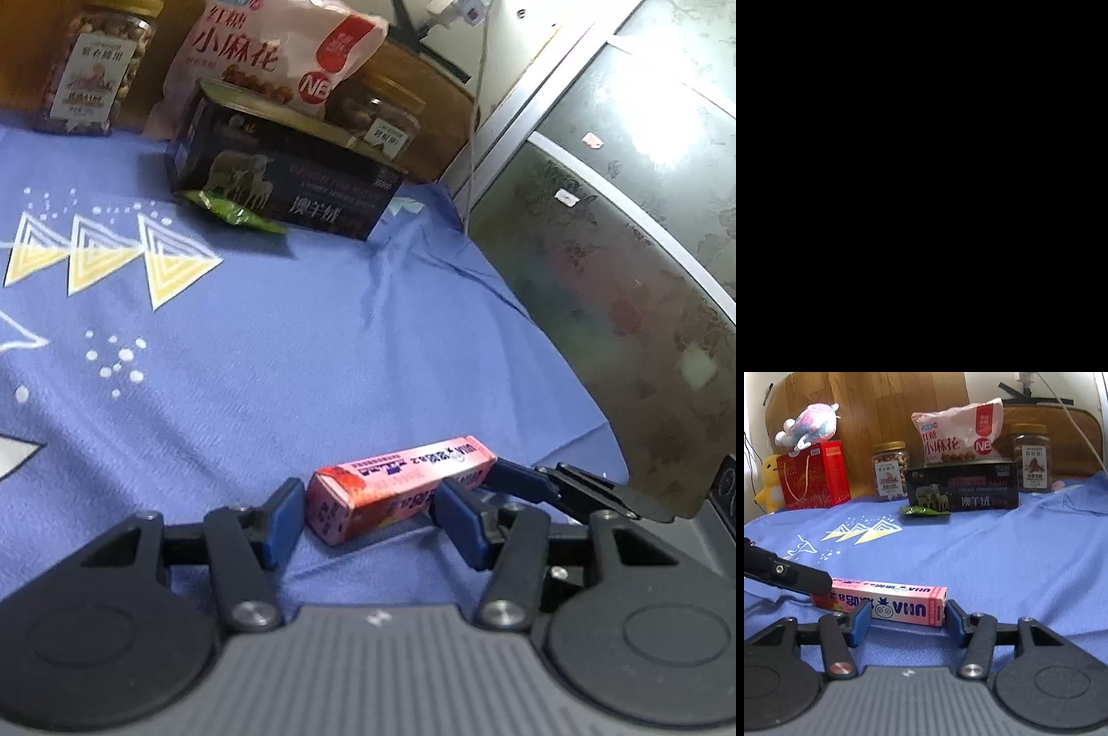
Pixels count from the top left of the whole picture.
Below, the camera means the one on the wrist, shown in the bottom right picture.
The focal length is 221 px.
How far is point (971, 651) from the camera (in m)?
0.064
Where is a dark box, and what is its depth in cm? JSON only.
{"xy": [961, 486], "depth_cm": 35.7}
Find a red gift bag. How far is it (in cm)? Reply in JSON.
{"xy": [812, 476], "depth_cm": 56.6}
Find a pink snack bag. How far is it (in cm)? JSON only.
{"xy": [957, 433], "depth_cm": 46.1}
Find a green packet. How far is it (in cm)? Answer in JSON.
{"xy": [924, 510], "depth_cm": 36.1}
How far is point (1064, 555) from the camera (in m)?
0.192
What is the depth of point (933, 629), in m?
0.132
